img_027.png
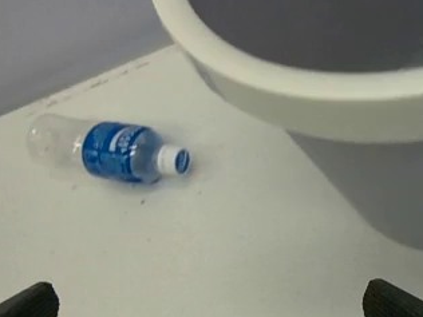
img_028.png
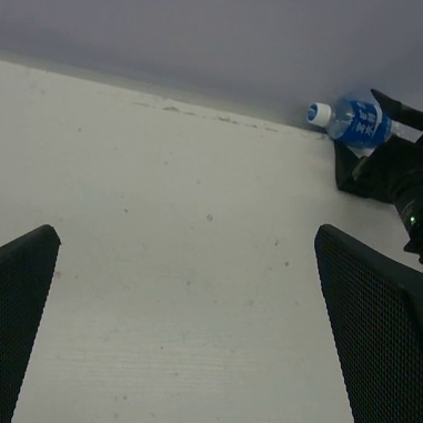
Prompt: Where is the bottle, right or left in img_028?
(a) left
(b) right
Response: b

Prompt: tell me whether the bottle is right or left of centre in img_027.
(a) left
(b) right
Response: a

